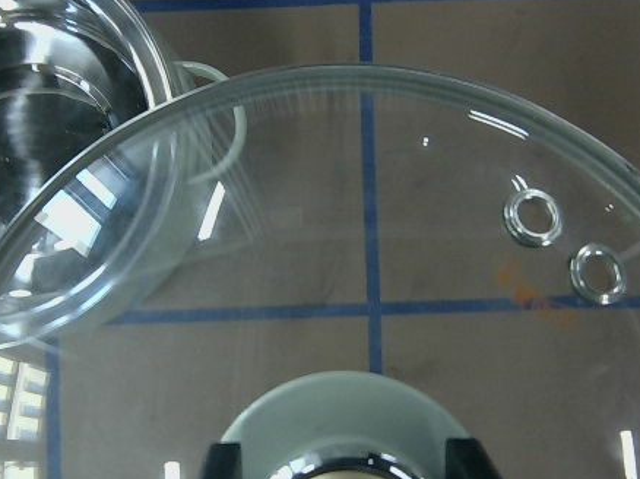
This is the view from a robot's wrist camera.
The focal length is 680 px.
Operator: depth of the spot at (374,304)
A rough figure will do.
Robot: 0.48 metres
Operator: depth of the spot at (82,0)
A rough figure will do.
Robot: 0.38 metres
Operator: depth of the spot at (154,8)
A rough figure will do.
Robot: 0.50 metres
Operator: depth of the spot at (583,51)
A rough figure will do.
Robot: 0.51 metres
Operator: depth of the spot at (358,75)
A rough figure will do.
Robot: 0.20 metres
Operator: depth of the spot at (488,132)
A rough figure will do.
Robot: 0.21 metres
